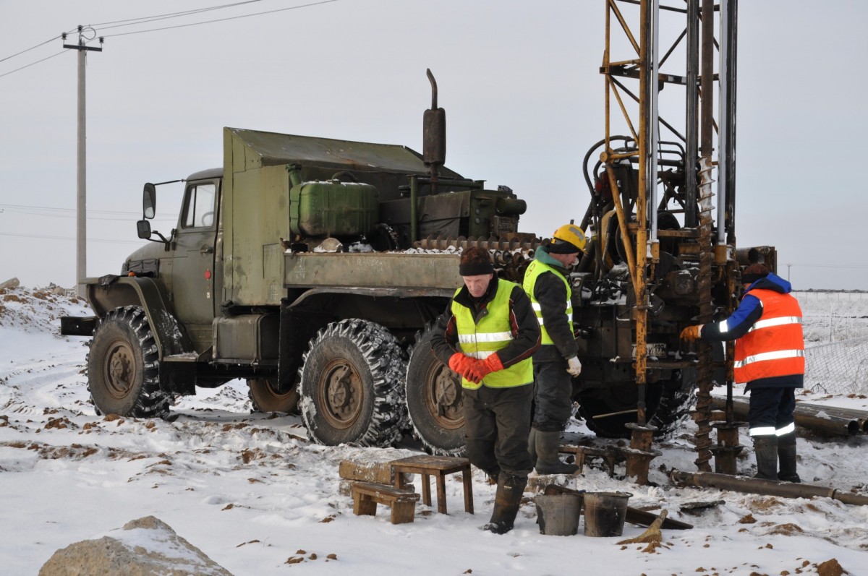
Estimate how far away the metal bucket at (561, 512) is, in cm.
627.0
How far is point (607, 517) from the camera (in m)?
6.230
